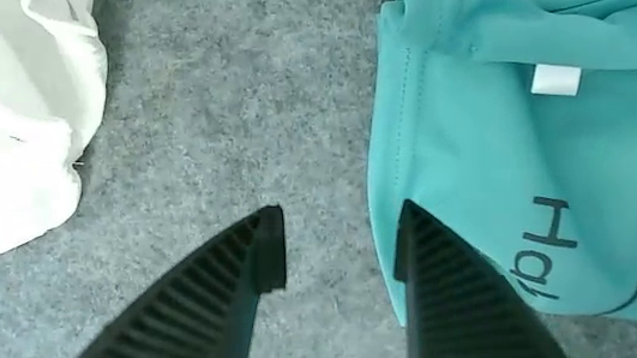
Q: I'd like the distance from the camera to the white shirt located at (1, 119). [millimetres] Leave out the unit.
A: 183
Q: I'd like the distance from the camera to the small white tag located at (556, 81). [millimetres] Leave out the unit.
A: 192
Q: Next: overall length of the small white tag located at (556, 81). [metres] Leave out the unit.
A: 0.016
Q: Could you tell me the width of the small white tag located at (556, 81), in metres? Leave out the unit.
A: 0.011
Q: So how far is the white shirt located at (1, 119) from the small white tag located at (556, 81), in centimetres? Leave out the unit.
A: 19.1
